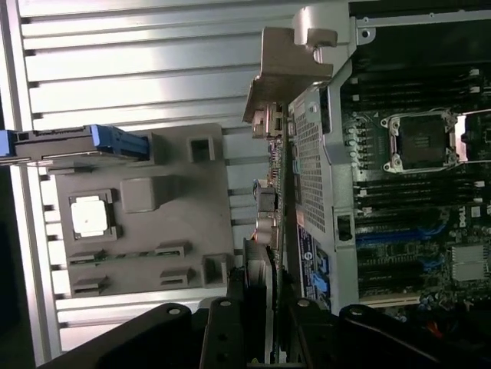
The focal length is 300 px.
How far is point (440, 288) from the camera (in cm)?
39.2
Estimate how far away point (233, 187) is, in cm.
39.8
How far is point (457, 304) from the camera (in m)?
0.392
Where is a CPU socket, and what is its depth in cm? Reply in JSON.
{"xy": [422, 137], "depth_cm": 37.7}
